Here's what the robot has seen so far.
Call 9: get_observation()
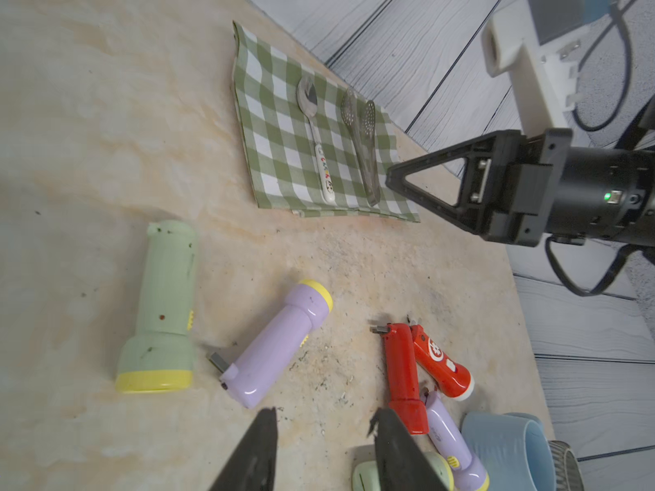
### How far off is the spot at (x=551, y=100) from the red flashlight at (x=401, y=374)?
0.275 meters

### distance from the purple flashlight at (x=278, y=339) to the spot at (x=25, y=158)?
0.223 meters

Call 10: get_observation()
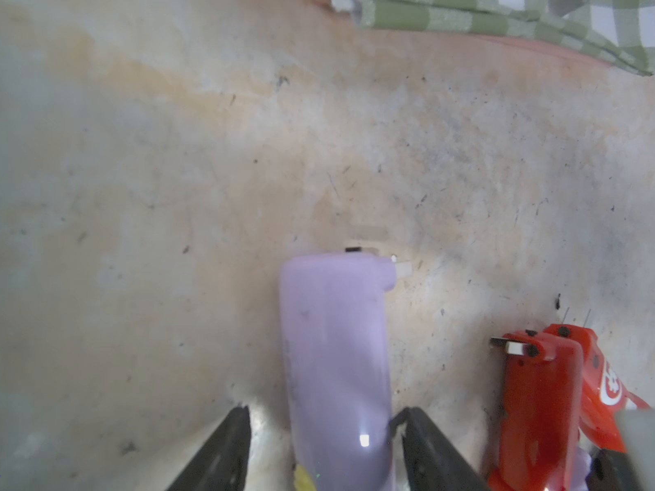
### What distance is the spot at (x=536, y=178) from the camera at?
0.185 meters

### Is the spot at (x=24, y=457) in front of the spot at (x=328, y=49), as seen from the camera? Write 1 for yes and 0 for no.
1

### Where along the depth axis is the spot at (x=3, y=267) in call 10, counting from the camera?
0.066 meters

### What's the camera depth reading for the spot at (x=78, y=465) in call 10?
0.073 meters

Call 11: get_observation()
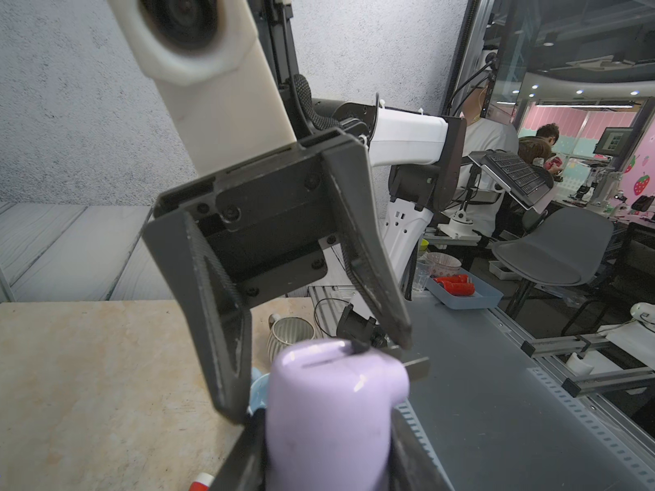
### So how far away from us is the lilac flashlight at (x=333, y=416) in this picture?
0.063 meters

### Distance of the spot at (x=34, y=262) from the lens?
0.581 meters

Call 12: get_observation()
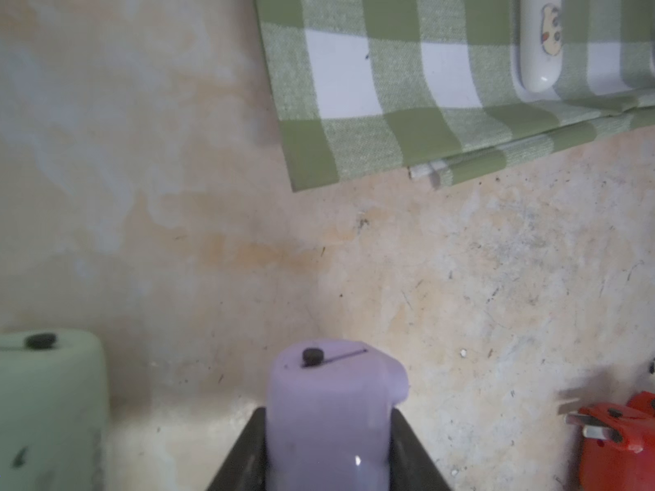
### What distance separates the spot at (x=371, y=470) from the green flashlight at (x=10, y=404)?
0.084 meters

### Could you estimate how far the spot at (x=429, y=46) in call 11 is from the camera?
0.633 meters

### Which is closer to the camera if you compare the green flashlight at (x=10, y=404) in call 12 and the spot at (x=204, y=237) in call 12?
The green flashlight at (x=10, y=404) in call 12

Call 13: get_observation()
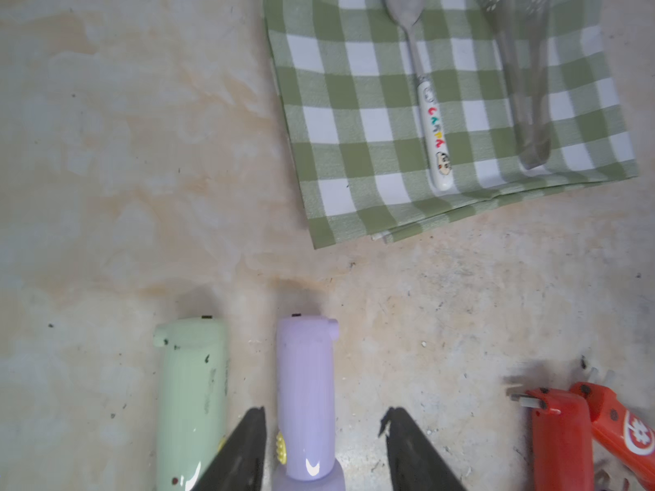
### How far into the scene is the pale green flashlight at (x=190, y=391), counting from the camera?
0.143 meters

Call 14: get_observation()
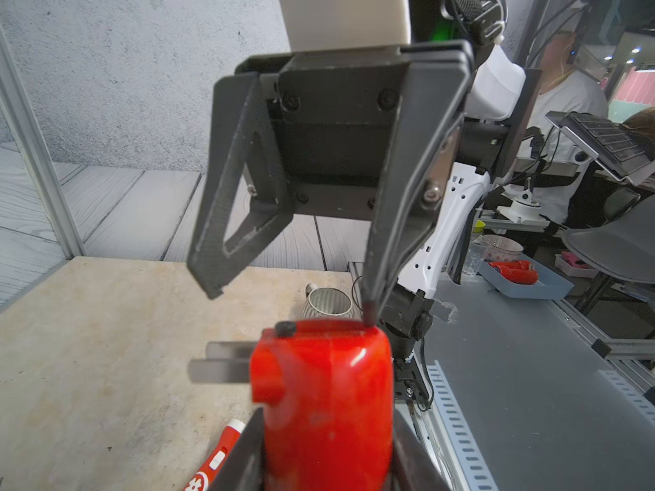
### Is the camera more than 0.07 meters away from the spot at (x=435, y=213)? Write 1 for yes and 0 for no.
1

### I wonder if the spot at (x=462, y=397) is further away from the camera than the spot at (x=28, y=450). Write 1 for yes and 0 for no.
1

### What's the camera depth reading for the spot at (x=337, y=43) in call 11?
0.583 meters

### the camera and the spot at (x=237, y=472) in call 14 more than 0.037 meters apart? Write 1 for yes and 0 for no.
1

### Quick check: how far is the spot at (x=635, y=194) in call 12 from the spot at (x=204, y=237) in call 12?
0.235 meters

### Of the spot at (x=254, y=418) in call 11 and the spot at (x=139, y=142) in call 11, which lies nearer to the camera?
The spot at (x=254, y=418) in call 11

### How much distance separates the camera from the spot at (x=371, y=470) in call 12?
0.066 meters

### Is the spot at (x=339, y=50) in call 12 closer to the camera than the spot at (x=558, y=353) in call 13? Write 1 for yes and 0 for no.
1

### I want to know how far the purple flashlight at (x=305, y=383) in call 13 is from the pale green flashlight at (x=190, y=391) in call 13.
0.063 meters

